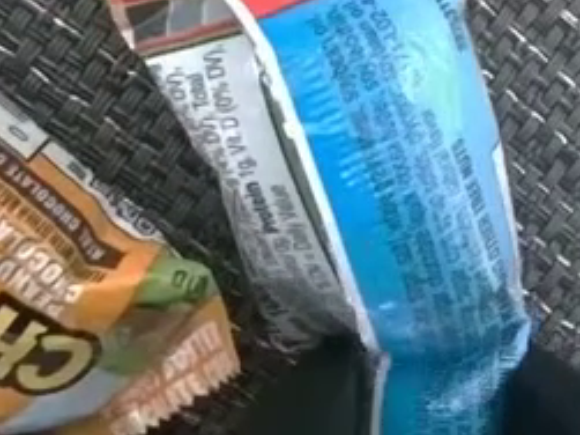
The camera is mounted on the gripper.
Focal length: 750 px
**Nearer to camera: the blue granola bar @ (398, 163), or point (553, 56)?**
blue granola bar @ (398, 163)

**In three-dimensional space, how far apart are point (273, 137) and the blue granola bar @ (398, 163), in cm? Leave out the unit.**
1.4

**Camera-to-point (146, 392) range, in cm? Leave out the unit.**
9.3

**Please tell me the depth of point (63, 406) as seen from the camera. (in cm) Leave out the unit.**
9.0

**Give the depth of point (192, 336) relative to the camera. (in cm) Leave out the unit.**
8.9

